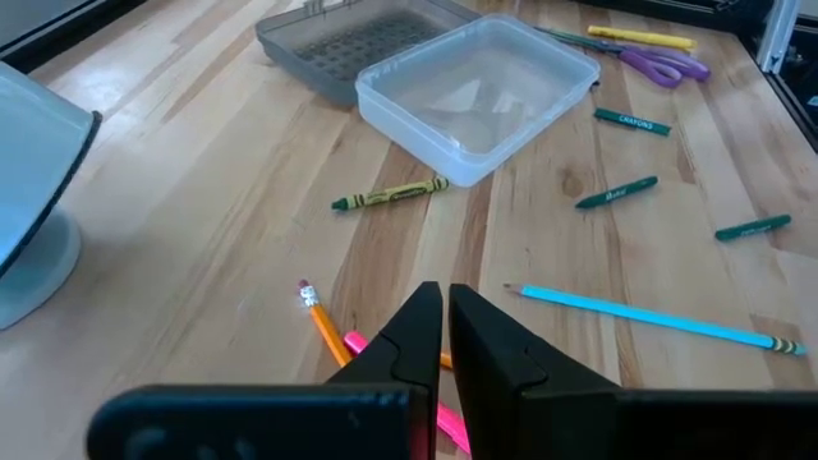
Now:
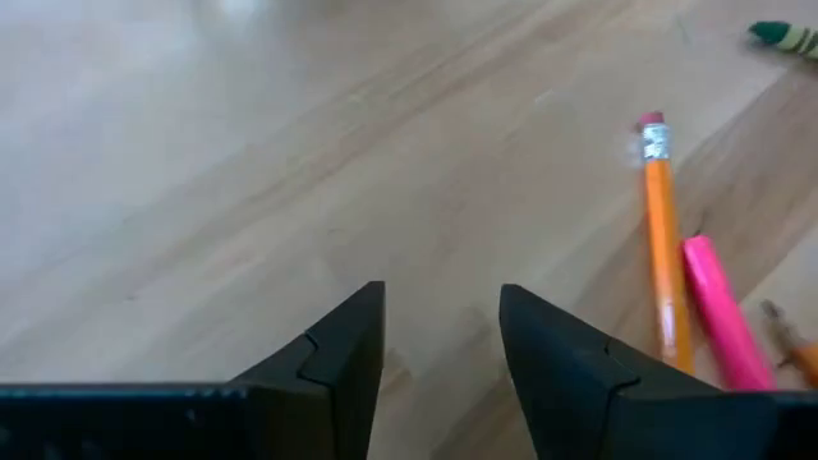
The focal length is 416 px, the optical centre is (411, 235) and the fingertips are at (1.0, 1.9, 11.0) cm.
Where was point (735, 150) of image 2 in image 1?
[354, 273]
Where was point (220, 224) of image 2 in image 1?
out of view
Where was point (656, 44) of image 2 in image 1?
[288, 240]
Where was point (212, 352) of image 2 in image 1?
out of view
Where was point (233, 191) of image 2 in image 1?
out of view
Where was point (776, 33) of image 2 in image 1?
[343, 204]
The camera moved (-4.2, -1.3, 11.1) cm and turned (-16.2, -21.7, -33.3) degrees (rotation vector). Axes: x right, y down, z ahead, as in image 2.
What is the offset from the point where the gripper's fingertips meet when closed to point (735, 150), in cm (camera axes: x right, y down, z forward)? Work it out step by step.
In image 1: (354, 273)
Lens distortion: small
With the camera's turn undone = (354, 273) rotated by (16.2, 21.7, 33.3) degrees = (529, 167)
Shift in x = 529 - 735 = -206 px
Pixels from centre = 529 - 411 = 118 px
Depth = (focal length * move right - pixels from centre * move ahead) / shift = (416 * (-4.2) - 118 * 11.1) / (-206) = (-1747.2 - 1309.8) / (-206) = -3057 / (-206) = 14.8 cm
Right of the camera ≈ 11.7 cm
Down from the camera ≈ -3.1 cm
From the fingertips = (right, down, depth) - fingertips = (11.7, -3.1, 14.8) - (1.0, 1.9, 11.0) = (10.7, -5.0, 3.8) cm
Would closing now pinch that exact spot? no
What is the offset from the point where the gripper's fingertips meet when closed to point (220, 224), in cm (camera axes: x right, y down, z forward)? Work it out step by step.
In image 1: out of view, so can't triangulate
Depth ≈ 12.2 cm
Right of the camera = (x - centre x) * depth / focal length = (220 - 411) * 12.2 / 416 = -5.6 cm
Down from the camera = (y - centre y) * depth / focal length = (224 - 235) * 12.2 / 416 = -0.3 cm
From the fingertips = (right, down, depth) - fingertips = (-5.6, -0.3, 12.2) - (1.0, 1.9, 11.0) = (-6.6, -2.2, 1.2) cm
Would closing now pinch that exact spot? no
